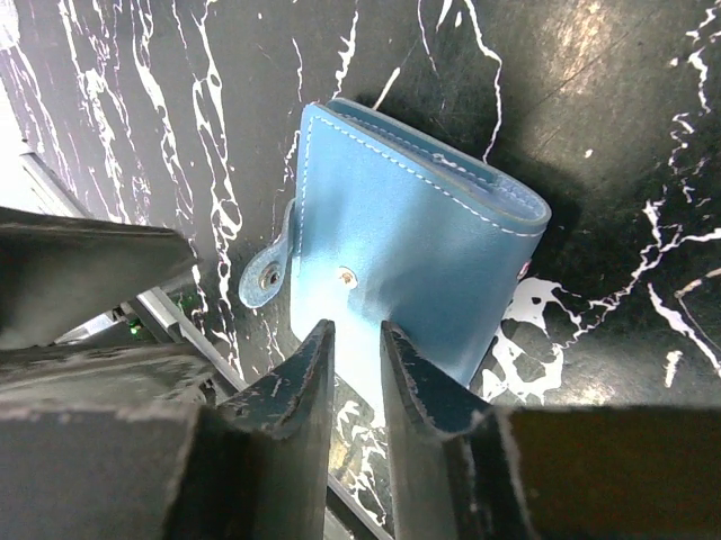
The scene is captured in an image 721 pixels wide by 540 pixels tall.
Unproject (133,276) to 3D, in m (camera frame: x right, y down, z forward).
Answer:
(-0.074, 0.000, 0.140)

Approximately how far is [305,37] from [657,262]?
0.12 meters

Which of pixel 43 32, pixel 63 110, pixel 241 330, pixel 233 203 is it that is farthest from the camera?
pixel 63 110

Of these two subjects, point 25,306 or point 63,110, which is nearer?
point 25,306

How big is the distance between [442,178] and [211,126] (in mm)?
136

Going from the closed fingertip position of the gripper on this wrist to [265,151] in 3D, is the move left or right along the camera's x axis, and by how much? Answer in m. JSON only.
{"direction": "left", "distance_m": 0.039}

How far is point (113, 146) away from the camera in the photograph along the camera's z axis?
296 millimetres

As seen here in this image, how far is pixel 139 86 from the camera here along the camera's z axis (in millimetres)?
234

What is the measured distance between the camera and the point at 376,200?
123 millimetres

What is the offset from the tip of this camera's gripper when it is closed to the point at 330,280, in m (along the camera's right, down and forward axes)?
(-0.010, -0.017, 0.003)

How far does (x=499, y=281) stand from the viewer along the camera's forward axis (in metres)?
0.11

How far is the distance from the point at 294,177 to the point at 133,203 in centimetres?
19.8

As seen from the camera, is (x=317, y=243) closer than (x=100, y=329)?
Yes

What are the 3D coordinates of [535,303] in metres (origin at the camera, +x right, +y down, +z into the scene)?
(0.047, 0.008, 0.122)

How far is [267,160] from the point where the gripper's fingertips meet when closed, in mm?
83

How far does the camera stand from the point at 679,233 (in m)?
0.09

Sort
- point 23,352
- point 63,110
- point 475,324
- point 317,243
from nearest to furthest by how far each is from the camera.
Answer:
point 23,352, point 475,324, point 317,243, point 63,110

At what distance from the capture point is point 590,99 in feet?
0.30

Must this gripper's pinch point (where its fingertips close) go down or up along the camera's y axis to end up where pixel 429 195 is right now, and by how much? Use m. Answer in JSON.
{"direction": "up", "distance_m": 0.039}

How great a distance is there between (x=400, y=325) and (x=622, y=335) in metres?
0.06

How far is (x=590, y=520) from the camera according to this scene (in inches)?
1.17

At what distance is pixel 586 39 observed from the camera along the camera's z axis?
0.290ft

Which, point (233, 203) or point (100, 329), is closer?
point (233, 203)

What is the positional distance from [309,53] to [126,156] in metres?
0.20

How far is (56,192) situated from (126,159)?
249 millimetres

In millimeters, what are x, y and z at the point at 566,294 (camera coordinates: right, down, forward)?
(52, 5, 114)

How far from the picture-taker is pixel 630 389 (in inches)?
4.44
